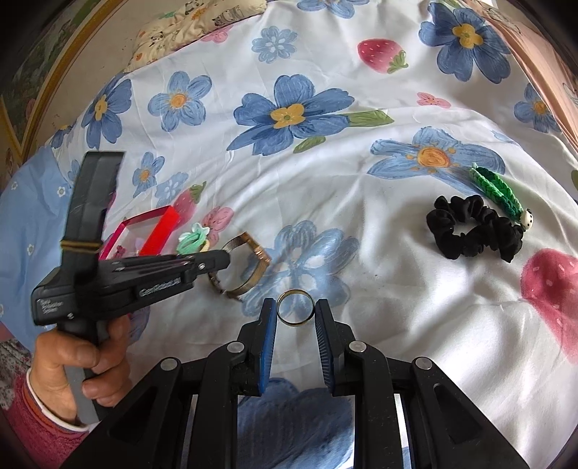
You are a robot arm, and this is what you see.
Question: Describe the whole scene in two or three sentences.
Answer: A white cloth printed with blue flowers and pink strawberries fills most of the view, with a black scrunchie, a green item and a brown band-like object lying on it. A hand on the left grips a black device, and dark gripper jaws reach in from the bottom with a thin ring at their tips. A red and white object sits on the cloth behind the device.

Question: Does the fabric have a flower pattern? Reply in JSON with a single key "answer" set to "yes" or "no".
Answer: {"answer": "yes"}

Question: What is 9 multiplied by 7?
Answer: 9 multiplied by 7 is 63.

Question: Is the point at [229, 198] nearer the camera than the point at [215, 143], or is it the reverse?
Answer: point at [229, 198]

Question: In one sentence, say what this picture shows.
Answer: A hand holds a black gripper device over a floral-patterned cloth, with a thin ring at its jaws and a few small accessories lying around.

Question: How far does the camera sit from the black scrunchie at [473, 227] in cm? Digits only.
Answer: 13.4

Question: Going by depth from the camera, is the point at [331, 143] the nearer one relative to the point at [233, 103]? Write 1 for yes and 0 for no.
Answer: 1

